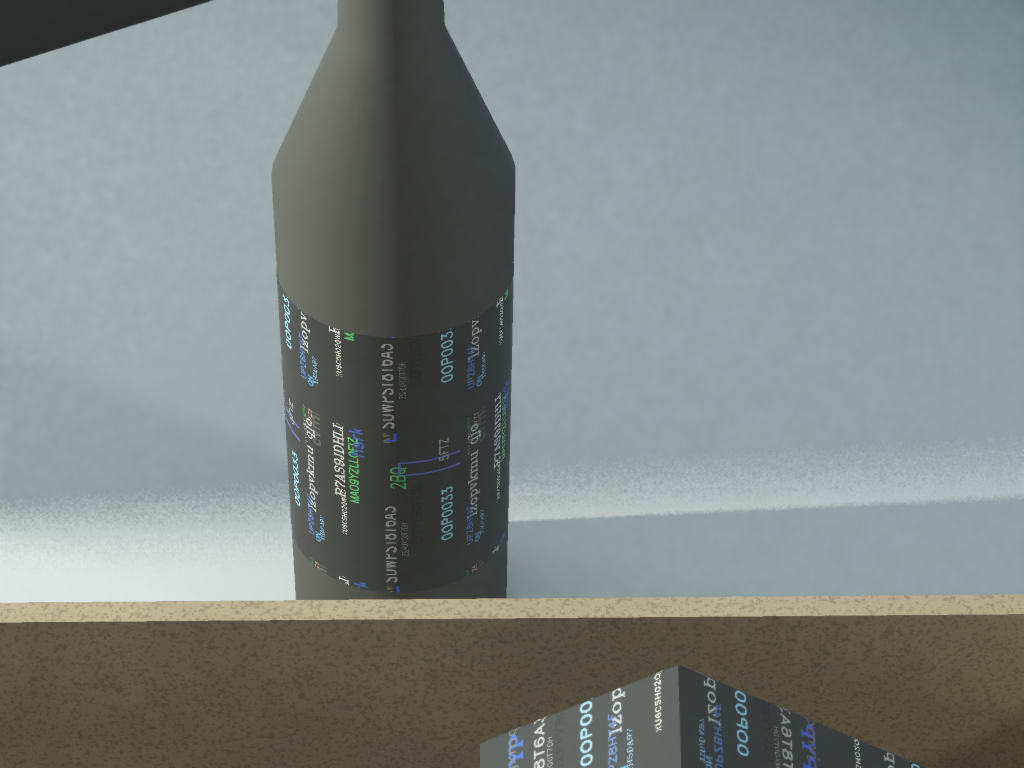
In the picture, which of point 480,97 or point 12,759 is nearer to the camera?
point 12,759

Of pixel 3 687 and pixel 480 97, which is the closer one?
pixel 3 687

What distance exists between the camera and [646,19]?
3.841 feet

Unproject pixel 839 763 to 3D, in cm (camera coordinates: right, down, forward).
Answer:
(7.2, 8.4, 52.1)

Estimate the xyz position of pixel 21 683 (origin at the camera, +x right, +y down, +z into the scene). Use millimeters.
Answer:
(-128, 78, 619)

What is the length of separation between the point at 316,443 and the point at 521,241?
276 mm

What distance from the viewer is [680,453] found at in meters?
0.92

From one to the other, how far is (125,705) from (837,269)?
1.562 feet

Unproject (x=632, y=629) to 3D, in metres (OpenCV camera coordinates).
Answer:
(0.031, 0.064, 0.612)

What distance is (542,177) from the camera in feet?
3.49

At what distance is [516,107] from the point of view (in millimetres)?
1107

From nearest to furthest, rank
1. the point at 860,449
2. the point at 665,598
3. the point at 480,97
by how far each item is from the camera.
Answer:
the point at 665,598 → the point at 480,97 → the point at 860,449

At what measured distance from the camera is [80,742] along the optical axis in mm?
634

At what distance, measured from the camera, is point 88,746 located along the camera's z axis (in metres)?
0.64

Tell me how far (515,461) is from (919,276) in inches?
8.34

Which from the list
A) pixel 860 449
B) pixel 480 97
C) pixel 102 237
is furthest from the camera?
pixel 102 237

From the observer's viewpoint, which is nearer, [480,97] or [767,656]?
[767,656]

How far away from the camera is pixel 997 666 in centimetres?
62.5

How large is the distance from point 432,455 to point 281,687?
156 mm

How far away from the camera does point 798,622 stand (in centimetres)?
61.3

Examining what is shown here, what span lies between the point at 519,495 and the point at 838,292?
0.616ft

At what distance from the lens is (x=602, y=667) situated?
2.038ft

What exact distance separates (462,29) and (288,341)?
0.44m
